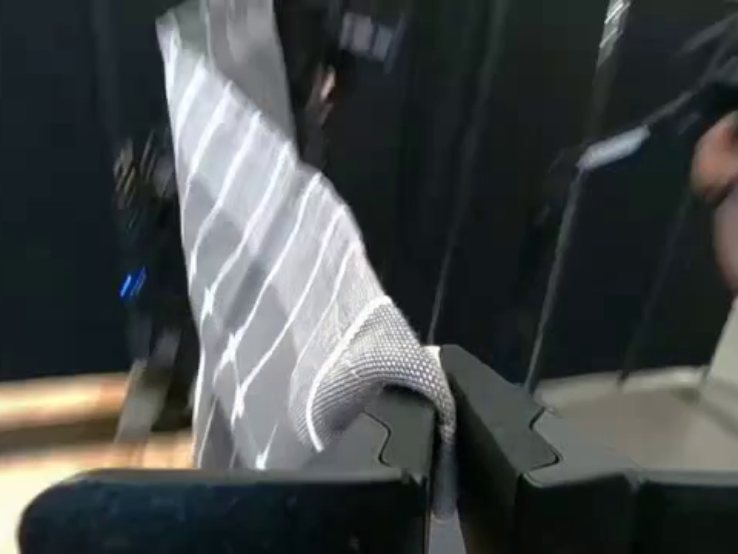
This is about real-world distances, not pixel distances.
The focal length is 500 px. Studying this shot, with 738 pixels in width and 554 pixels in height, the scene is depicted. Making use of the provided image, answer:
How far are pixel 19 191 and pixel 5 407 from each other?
665 millimetres

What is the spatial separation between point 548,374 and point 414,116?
136.8 cm

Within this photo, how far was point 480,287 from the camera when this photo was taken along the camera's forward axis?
1645mm

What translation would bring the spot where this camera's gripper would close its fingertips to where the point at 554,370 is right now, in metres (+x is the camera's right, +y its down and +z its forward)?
(0.809, 0.394, 2.055)

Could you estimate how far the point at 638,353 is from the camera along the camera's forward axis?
2218mm

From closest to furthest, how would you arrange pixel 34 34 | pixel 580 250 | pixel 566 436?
pixel 566 436, pixel 34 34, pixel 580 250

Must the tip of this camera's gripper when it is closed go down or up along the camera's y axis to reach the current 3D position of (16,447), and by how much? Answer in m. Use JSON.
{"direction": "down", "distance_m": 0.246}

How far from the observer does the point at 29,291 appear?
1415 mm

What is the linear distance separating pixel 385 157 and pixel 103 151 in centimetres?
72.3

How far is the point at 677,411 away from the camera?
2.247m

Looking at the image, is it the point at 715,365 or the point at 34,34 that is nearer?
the point at 34,34

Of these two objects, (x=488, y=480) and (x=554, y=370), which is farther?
(x=554, y=370)

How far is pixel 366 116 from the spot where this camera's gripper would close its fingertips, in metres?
1.317

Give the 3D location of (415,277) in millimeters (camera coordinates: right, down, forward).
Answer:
(150, 3, 1570)

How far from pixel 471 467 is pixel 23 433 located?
3.190 ft

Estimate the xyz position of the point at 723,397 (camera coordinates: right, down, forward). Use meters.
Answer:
(1.778, 0.606, 2.368)

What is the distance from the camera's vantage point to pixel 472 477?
78 millimetres

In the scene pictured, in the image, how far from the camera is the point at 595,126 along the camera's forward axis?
1.481 metres

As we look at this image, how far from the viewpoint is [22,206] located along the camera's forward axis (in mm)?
1323

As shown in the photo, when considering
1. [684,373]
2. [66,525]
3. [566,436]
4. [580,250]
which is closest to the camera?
[66,525]

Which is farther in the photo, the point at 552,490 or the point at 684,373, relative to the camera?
the point at 684,373

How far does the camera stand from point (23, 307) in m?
1.430

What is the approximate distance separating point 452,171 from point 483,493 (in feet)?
4.716

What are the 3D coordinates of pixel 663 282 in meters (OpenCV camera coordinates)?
(1.242, 0.023, 2.018)

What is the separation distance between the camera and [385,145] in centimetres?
138.3

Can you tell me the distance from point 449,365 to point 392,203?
54.45 inches

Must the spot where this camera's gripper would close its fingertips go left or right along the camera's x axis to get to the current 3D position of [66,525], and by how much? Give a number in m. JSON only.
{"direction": "left", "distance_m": 0.038}
